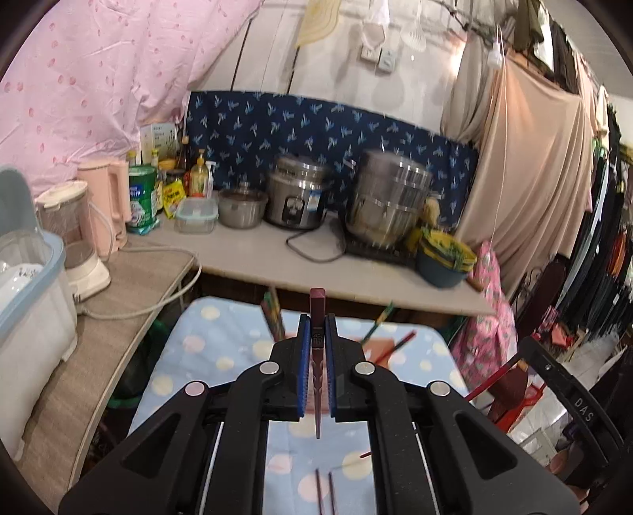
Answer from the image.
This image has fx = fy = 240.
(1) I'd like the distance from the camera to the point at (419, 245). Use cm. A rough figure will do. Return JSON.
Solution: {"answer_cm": 85}
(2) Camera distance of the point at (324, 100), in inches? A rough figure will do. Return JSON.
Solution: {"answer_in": 35}
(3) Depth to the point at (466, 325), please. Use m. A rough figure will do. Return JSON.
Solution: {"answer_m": 0.87}
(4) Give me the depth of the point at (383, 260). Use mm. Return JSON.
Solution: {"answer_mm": 860}
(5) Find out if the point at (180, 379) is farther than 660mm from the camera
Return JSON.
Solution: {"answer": false}
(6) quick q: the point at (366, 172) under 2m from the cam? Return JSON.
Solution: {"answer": true}
